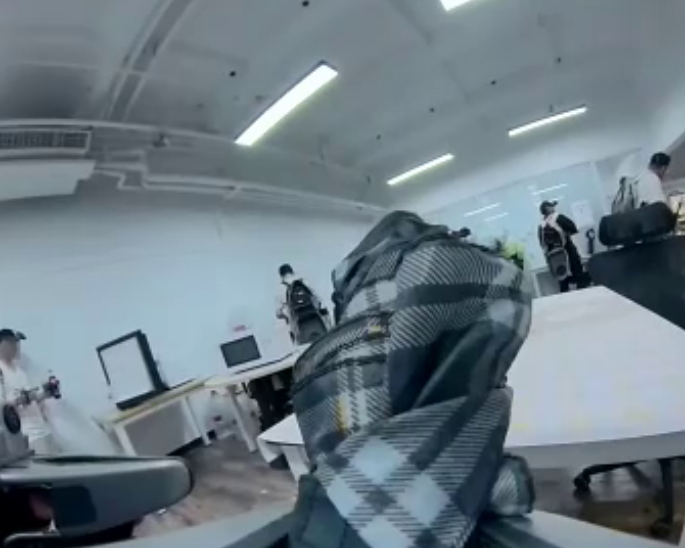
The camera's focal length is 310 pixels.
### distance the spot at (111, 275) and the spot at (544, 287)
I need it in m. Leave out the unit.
6.55

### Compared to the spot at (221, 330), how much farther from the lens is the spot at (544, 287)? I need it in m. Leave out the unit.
0.88

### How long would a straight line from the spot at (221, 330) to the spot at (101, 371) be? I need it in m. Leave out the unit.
1.62

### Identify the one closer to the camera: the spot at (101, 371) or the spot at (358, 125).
spot at (101, 371)

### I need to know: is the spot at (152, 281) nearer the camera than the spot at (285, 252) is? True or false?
True.

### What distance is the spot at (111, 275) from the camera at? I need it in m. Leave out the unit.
3.23

